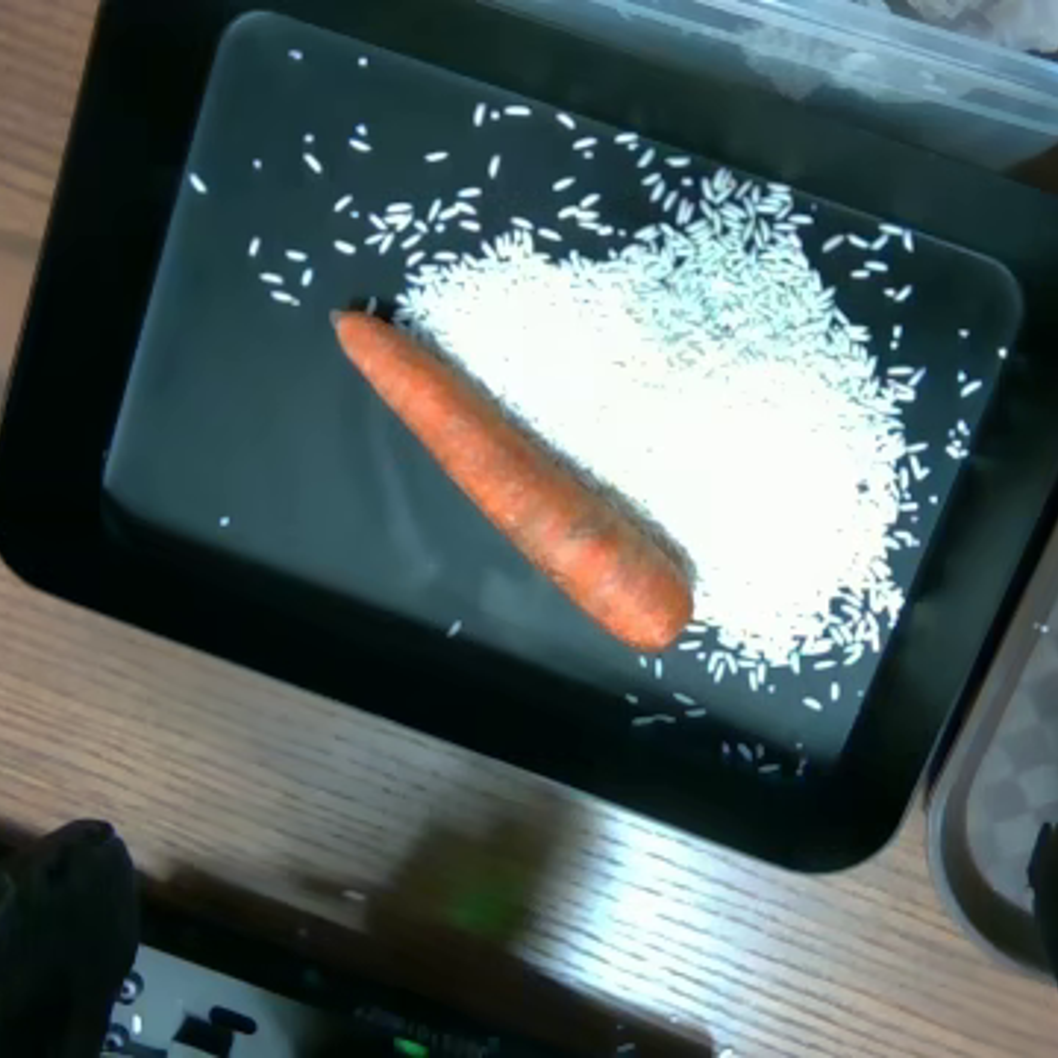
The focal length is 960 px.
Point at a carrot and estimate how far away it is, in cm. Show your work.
Position in the image: (601, 556)
Edges: (332, 316), (680, 629)
Span in pixels = √((680 − 332)² + (629 − 316)²) = 468 px
Physical span ≈ 13.6 cm
Depth = focal length × physical span ÷ span in pixels = 960 × 13.6 ÷ 468 = 27.9 cm
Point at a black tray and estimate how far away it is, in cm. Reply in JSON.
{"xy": [130, 527], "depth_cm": 30.5}
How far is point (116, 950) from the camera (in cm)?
9.7
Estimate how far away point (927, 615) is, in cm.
27.9
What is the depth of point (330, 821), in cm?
31.3
